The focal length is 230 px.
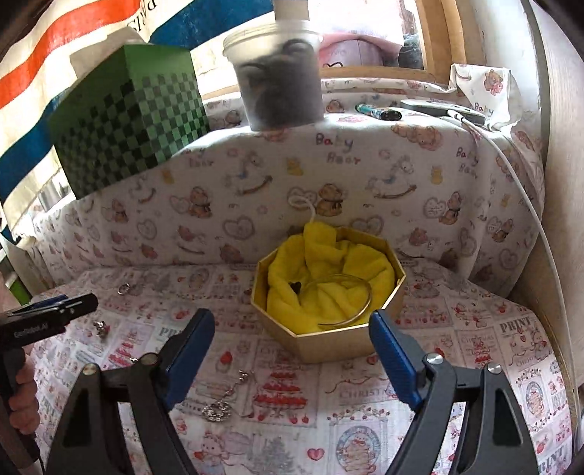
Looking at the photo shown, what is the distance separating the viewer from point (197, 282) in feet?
0.827

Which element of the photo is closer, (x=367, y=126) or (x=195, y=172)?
(x=367, y=126)

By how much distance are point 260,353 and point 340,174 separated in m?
0.163

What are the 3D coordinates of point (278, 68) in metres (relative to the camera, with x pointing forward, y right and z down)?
(0.160, -0.011, -0.145)

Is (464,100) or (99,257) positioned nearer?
(464,100)

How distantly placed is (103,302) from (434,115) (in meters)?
0.460

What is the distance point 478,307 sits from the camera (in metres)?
0.173

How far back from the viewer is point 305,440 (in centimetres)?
10.5

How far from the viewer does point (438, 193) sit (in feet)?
0.609

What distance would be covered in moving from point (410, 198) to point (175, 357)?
8.33 inches

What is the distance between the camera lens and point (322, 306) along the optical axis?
17.9 centimetres

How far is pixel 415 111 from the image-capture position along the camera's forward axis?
186mm

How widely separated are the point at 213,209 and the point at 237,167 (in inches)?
2.13

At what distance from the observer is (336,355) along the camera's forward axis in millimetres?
146

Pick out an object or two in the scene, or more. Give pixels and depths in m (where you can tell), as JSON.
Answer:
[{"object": "octagonal box", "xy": [332, 343], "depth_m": 0.137}, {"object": "yellow cloth", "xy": [327, 270], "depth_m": 0.213}, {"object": "tub", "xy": [278, 75], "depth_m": 0.165}, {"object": "small ring", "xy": [123, 288]}, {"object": "silver pendant", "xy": [217, 412], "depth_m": 0.127}, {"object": "bangle", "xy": [346, 296]}]

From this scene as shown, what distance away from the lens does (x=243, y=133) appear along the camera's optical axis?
193 mm

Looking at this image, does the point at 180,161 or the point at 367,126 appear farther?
the point at 180,161

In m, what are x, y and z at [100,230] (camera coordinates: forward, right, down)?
(0.264, -0.291, -0.015)
